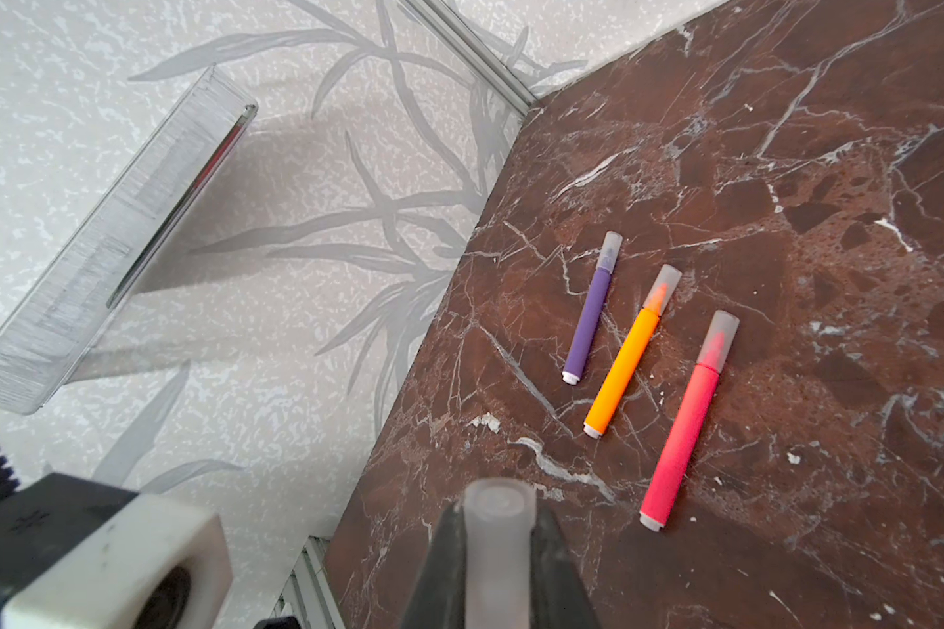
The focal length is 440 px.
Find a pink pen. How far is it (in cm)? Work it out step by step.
Location: (668, 476)
Edges: (649, 528), (729, 313)
Span in the image = √((729 − 649)² + (528 − 313)²) = 229 px
True span ≈ 13.5 cm
Depth = focal length × true span / span in the image = 440 × 13.5 / 229 = 25.9 cm
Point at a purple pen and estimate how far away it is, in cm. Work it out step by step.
Location: (598, 290)
Edges: (569, 383), (616, 233)
Span in the image = √((616 − 569)² + (383 − 233)²) = 157 px
True span ≈ 13.7 cm
Depth = focal length × true span / span in the image = 440 × 13.7 / 157 = 38.4 cm
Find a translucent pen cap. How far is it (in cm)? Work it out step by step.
Location: (668, 279)
Edges: (652, 310), (673, 267)
Span in the image = √((673 − 652)² + (310 − 267)²) = 48 px
True span ≈ 3.6 cm
Depth = focal length × true span / span in the image = 440 × 3.6 / 48 = 33.0 cm
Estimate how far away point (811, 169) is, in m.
0.306
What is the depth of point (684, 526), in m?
0.261
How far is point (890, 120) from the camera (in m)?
0.280
